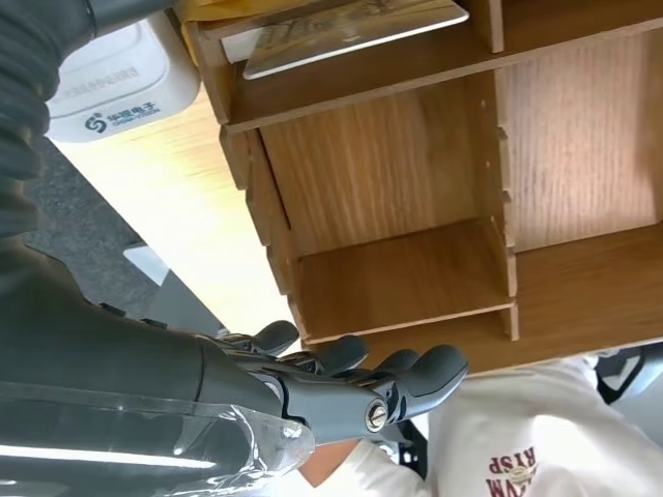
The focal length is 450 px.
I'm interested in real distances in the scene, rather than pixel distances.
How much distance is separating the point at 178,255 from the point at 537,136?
0.254 m

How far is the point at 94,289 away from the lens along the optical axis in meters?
1.566

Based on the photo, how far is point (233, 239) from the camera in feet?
1.082

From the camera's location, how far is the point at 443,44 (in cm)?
16.2

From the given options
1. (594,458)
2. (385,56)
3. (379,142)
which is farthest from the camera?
(594,458)

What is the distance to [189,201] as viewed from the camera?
0.296 m

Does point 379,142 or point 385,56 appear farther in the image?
point 379,142

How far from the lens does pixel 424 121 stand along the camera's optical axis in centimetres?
20.5

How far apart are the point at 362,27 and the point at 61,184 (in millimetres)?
1312

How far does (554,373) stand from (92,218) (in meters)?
1.254

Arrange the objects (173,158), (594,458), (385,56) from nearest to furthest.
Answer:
(385,56) < (173,158) < (594,458)

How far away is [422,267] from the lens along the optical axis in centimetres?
21.8

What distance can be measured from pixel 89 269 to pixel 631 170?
62.27 inches

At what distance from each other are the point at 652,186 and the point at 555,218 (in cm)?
4.9

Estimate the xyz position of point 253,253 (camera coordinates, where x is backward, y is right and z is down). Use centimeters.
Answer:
(-34.5, -6.0, 0.4)

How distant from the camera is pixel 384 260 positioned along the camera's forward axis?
227 mm

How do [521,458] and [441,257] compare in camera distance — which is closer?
[441,257]

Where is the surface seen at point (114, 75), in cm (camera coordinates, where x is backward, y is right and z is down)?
(-19.5, -9.5, -7.6)

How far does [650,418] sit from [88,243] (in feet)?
10.179

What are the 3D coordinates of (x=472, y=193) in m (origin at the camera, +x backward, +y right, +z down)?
(-0.223, 0.071, -0.028)

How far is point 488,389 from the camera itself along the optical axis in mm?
782

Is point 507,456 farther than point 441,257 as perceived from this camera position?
Yes

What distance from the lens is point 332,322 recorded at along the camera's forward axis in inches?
8.22
